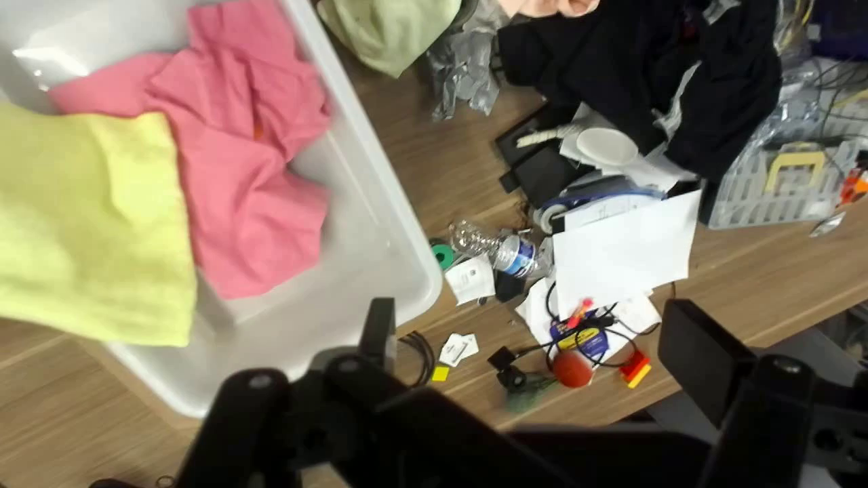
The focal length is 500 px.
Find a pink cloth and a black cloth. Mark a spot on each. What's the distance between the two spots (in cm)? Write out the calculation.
Pink cloth: pixel (237, 184), depth ≈ 42.8 cm
Black cloth: pixel (637, 74), depth ≈ 66.6 cm
Offset in the image plane ≈ 47.5 cm
Depth offset = 66.6 - 42.8 = 23.8 cm
Straight-line distance = sqrt(offset in the image plane^2 + depth offset^2) = sqrt(47.5^2 + 23.8^2) = 53.1 cm
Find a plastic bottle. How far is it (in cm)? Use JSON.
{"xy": [515, 255], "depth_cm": 83.9}
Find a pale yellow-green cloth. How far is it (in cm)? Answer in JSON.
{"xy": [393, 30], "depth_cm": 62.4}
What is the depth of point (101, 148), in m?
0.400
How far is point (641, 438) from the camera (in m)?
0.095
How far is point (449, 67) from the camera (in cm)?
71.0
